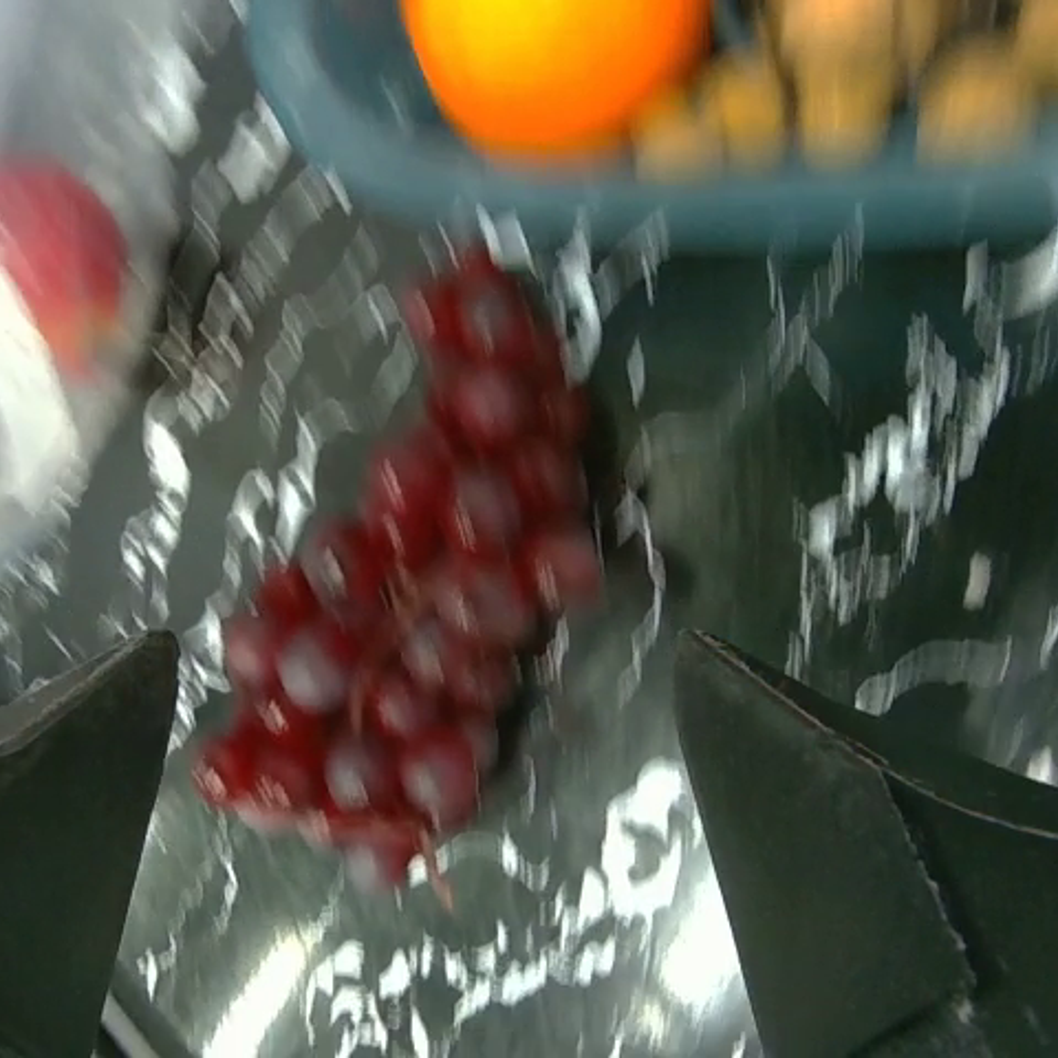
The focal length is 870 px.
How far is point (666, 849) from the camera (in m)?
0.245
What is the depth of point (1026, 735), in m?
0.206
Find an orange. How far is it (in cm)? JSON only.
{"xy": [543, 78], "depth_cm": 19.7}
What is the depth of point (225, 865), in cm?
31.8
